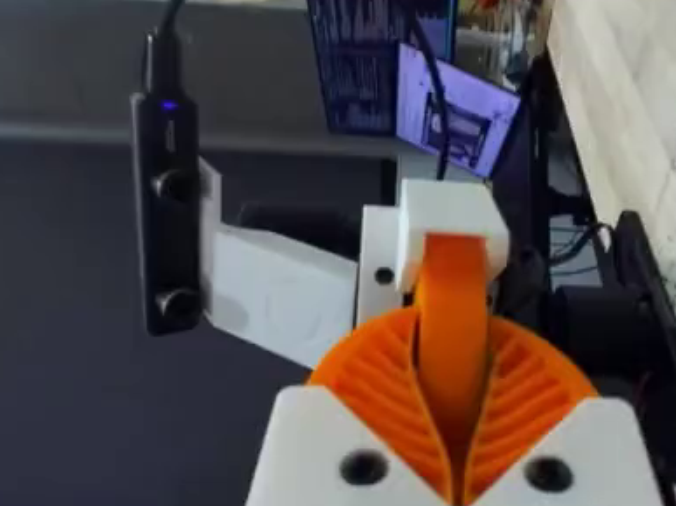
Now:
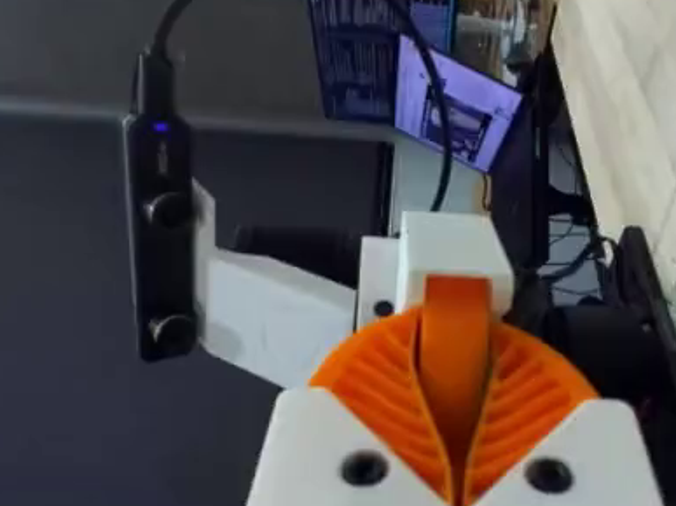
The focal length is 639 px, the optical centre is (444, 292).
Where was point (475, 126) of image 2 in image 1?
[475, 131]
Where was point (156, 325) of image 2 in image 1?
[163, 299]
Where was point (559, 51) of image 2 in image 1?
[555, 53]
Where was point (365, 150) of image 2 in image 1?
[369, 167]
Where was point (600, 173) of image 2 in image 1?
[596, 162]
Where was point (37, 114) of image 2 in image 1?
[46, 137]
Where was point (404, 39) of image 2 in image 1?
[403, 47]
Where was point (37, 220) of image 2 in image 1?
[46, 241]
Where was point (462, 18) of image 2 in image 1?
[461, 32]
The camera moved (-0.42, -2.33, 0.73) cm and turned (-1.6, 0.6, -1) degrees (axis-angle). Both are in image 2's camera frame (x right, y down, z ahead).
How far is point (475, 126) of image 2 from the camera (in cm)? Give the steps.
In image 1: (475, 131)
Lens distortion: small
Corrected for the turn = (475, 131) rotated by (1.6, -0.6, 1) degrees = (471, 112)
Shift in y = 112 - 126 = -14 px
Pixels from centre = 112 - 292 = -180 px
Depth = (focal length · move down - pixels from centre · move ahead) / shift = (639 · (-2.33) - (-180) · 0.73) / (-14) = (-1488.87 - (-131.4)) / (-14) = -1357.47 / (-14) = 97.0 cm
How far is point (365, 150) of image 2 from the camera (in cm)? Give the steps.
In image 1: (369, 167)
Lens distortion: small
Corrected for the turn = (369, 167) rotated by (1.6, -0.6, 1) degrees = (364, 147)
Shift in y = 147 - 150 = -3 px, too small to triangulate
Depth by eye ≈ 318.4 cm
